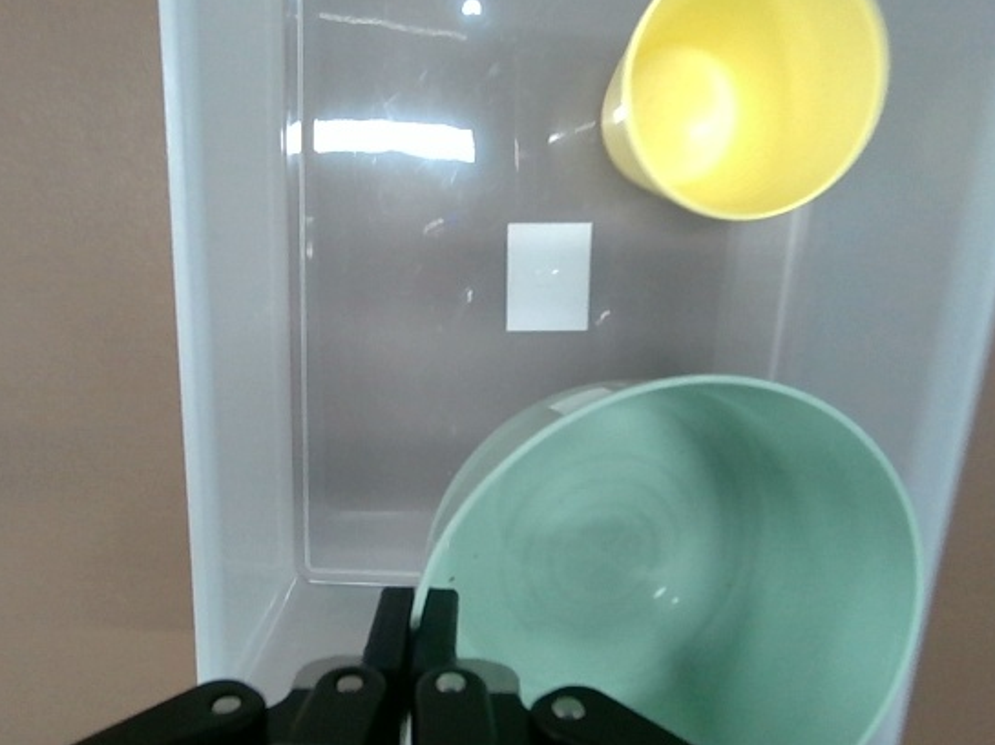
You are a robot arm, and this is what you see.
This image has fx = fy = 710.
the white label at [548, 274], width 3.6 centimeters.
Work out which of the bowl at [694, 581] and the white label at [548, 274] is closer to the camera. The bowl.
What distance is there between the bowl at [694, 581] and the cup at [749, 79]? 18.7 centimeters.
